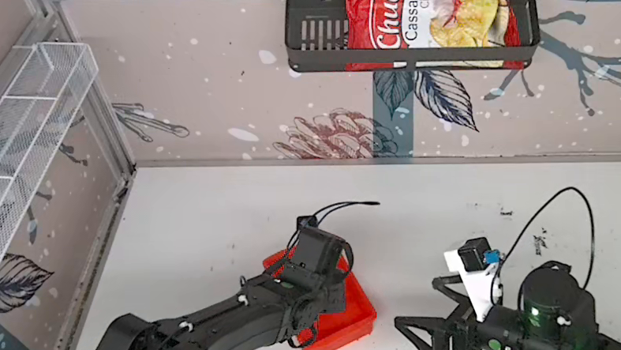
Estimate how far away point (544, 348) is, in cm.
63.5
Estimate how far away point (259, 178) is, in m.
1.246
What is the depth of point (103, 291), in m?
1.033
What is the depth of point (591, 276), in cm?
54.1
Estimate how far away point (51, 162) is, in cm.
81.1
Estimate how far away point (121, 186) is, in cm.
126.2
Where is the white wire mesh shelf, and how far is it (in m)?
(8, 146), 0.827 m
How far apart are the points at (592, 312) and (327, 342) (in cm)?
44.2
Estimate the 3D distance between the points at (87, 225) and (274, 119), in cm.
43.1
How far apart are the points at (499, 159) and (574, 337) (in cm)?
73.4
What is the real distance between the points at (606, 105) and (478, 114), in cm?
26.1
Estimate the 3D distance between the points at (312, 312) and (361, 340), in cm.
26.9
